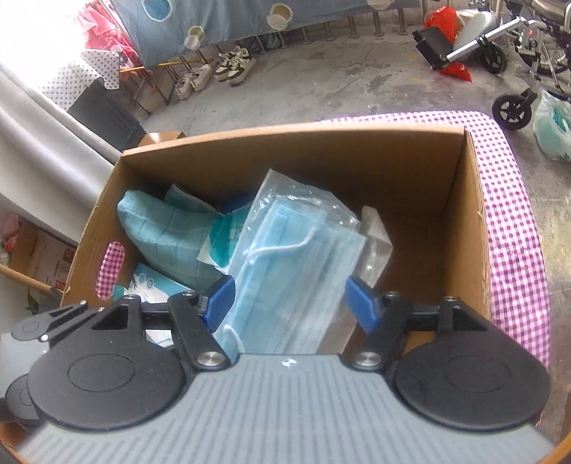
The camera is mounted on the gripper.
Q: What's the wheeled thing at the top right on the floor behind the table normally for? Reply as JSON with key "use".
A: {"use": "moving a person or load around on wheels"}
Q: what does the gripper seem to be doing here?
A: Picking or placing plastic packets in a cardboard box
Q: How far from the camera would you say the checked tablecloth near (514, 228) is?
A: By my estimate, the checked tablecloth near (514, 228) is 21.6 cm from the camera.
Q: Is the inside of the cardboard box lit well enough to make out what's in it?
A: Yes, the light is soft and even enough to see the packets inside clearly.
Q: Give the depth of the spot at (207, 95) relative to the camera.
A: The distance from the camera to the spot at (207, 95) is 146.5 cm.
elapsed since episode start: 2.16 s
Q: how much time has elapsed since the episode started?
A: 2.16 s
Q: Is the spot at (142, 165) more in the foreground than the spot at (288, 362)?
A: no
